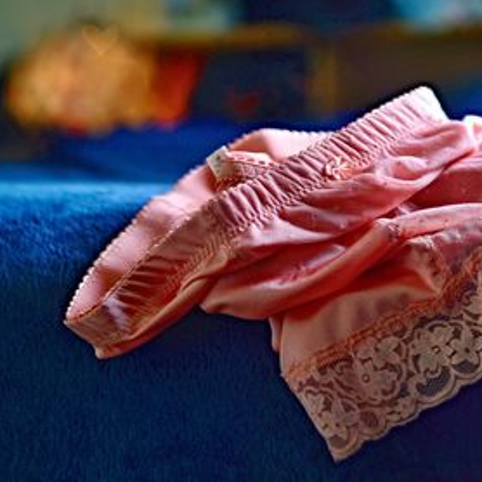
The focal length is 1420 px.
### If I'm looking through this camera, how far away is the pink underwear seen at column 368, row 250? A rough figure will do.
roughly 0.74 m

### Looking at this photo, what's the depth of the elastic waistband seen at column 217, row 222? A rough figure will do.
roughly 0.78 m

### Work out how far the lace trim seen at column 434, row 338 is from the camera's viewpoint. A rough figure will do.
roughly 0.74 m

